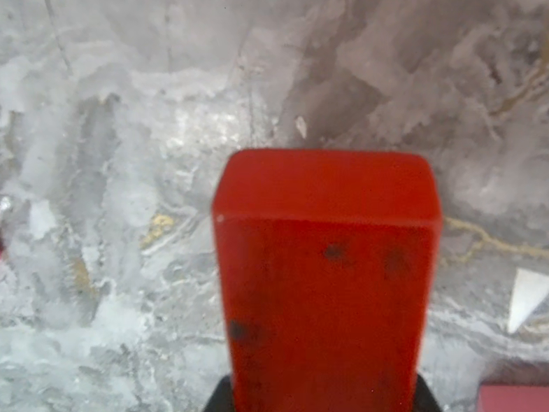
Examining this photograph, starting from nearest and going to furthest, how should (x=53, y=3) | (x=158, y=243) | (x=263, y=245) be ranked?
(x=263, y=245) → (x=53, y=3) → (x=158, y=243)

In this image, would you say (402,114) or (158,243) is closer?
(402,114)

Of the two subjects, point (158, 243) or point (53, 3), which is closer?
point (53, 3)

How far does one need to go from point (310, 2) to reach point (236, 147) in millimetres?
31

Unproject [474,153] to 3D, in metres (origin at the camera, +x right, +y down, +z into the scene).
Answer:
(0.037, -0.009, 0.083)

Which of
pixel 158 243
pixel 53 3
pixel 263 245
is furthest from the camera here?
pixel 158 243

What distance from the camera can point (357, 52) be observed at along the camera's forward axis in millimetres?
77

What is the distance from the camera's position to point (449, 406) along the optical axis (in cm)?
12.8

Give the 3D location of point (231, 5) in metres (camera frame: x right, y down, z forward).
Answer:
(-0.007, -0.032, 0.077)

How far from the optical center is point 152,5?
0.080m

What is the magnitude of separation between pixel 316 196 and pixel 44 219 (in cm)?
7.8

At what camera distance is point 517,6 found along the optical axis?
0.067 meters

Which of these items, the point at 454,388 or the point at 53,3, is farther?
the point at 454,388

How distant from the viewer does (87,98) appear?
0.093 metres

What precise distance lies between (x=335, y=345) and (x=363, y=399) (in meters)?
0.012

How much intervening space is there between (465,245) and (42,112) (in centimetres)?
8.9

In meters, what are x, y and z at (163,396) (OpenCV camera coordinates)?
(-0.030, 0.049, 0.146)

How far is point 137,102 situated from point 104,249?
1.53 inches

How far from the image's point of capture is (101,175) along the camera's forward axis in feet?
0.340

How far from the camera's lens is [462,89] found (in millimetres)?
77

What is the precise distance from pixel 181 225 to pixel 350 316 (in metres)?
0.052

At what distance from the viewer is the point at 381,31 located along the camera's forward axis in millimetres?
74

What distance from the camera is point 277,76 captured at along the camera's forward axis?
0.083m
